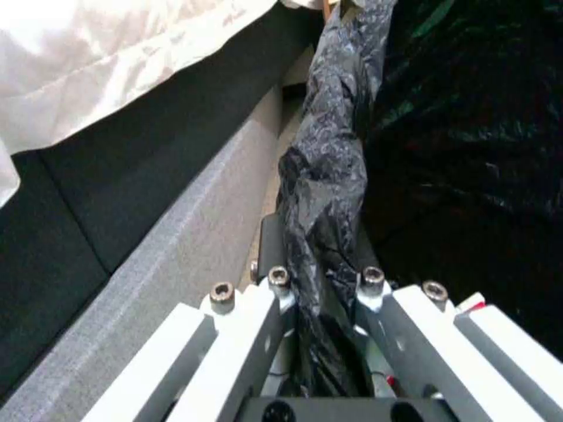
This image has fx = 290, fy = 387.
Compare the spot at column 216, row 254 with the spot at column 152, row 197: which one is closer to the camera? spot at column 152, row 197
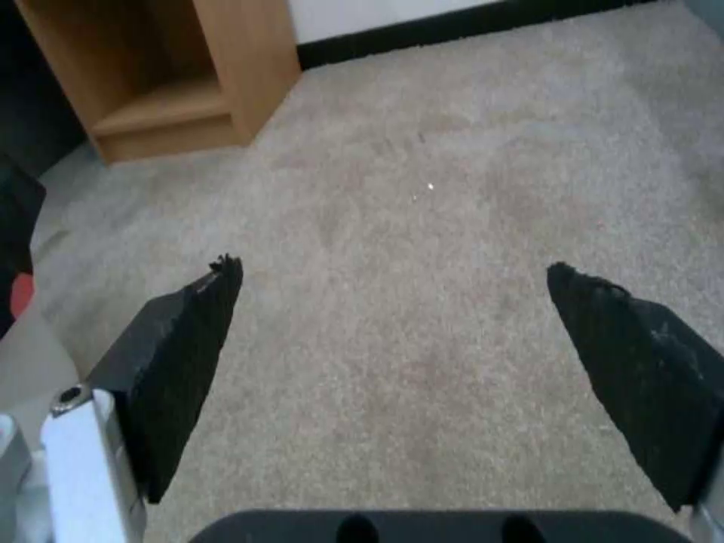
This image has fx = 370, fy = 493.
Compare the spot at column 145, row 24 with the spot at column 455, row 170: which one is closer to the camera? spot at column 455, row 170
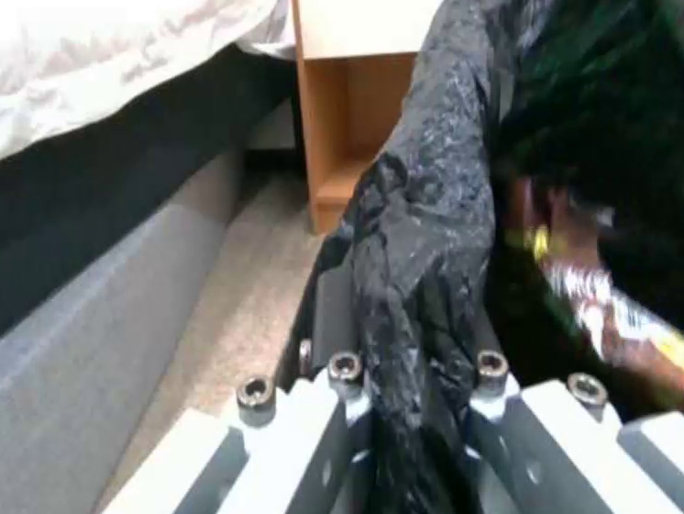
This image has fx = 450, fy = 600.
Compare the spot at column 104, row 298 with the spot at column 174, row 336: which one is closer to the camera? spot at column 104, row 298
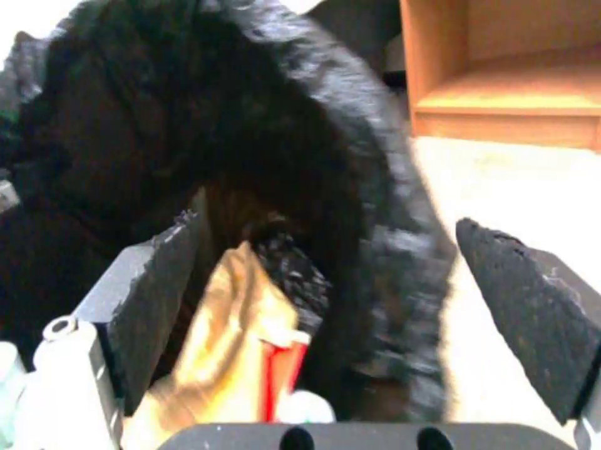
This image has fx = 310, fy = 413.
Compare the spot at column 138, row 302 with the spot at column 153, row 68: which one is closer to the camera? spot at column 138, row 302
